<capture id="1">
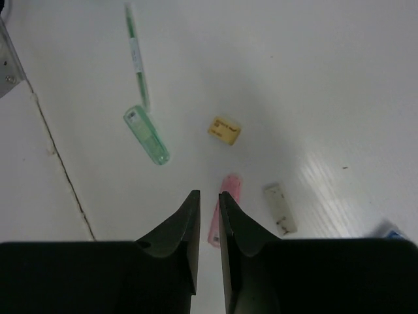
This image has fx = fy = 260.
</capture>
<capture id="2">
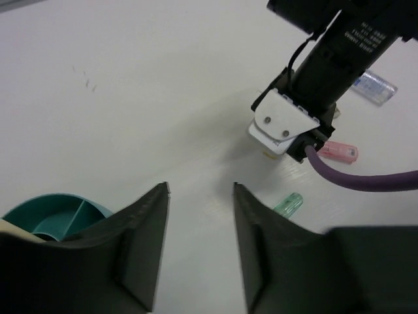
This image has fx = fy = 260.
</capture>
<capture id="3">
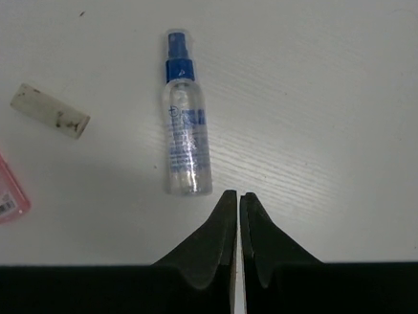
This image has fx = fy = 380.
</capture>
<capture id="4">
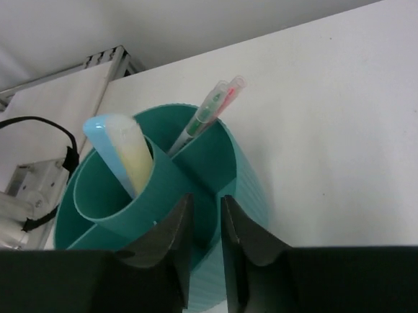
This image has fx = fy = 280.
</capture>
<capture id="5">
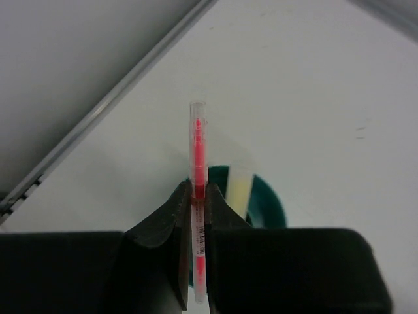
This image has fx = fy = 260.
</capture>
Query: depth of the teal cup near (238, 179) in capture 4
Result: 0.162 m
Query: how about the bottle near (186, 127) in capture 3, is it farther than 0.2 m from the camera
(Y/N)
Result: Y
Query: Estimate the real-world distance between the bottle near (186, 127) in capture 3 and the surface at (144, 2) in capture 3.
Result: 0.113 m
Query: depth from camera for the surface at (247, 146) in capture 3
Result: 0.319 m
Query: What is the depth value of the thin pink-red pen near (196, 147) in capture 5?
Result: 0.143 m
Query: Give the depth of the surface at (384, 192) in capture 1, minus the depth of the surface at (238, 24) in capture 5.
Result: -0.220 m
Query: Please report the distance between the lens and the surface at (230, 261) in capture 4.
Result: 0.089 m
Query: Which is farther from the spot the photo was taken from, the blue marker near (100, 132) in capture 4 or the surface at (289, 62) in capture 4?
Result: the surface at (289, 62) in capture 4
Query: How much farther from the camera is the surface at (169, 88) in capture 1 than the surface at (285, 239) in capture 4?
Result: 0.099 m
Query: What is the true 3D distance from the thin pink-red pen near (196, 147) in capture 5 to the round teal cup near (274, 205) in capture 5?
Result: 0.207 m
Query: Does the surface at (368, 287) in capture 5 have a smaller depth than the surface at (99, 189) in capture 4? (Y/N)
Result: Y
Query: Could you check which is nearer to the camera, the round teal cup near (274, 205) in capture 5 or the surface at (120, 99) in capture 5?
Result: the round teal cup near (274, 205) in capture 5
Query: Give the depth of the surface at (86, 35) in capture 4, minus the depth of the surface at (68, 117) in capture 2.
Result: 0.116 m
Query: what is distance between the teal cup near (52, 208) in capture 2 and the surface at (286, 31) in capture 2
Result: 0.503 m
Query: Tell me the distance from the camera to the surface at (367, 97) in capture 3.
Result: 0.329 m
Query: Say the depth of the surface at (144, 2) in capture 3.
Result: 0.313 m
